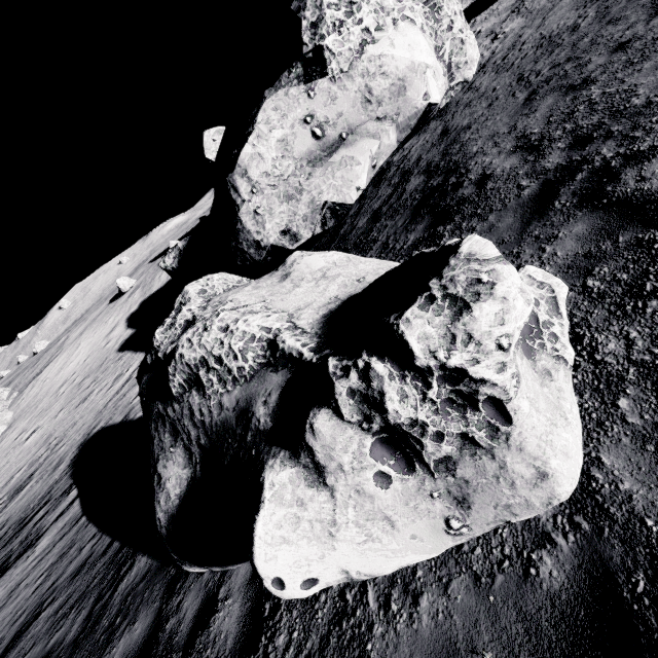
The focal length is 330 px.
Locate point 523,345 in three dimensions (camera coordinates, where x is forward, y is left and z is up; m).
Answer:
(2.54, -1.51, -0.13)

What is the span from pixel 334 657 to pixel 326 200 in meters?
12.8

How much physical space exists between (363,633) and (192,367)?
309cm

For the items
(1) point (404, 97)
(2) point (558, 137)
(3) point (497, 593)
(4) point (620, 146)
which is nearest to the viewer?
(3) point (497, 593)

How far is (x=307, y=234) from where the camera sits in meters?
13.5

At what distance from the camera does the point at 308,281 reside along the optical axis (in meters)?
4.75

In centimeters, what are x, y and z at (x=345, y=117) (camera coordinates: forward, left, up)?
(1288, -66, 827)

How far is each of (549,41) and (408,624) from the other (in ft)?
54.1

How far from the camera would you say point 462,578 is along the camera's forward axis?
2500 mm

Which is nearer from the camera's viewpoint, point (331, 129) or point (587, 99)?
point (587, 99)

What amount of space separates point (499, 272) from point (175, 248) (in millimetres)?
20579

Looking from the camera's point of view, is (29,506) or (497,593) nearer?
(497,593)

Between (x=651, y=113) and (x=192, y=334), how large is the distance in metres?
7.33

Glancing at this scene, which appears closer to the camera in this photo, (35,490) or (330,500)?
(330,500)

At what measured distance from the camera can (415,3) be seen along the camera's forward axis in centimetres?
1240

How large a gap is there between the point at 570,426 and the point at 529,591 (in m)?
1.13

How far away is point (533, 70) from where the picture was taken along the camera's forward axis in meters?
10.4

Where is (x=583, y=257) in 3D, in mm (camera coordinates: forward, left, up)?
(3928, -3038, 853)

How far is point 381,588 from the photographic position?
2.86 metres

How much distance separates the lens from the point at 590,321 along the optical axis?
3.29m

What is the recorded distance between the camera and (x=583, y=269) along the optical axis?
380 centimetres

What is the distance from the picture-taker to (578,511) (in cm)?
231

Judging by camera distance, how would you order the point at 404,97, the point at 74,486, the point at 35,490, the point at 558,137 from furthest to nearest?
the point at 35,490
the point at 74,486
the point at 404,97
the point at 558,137
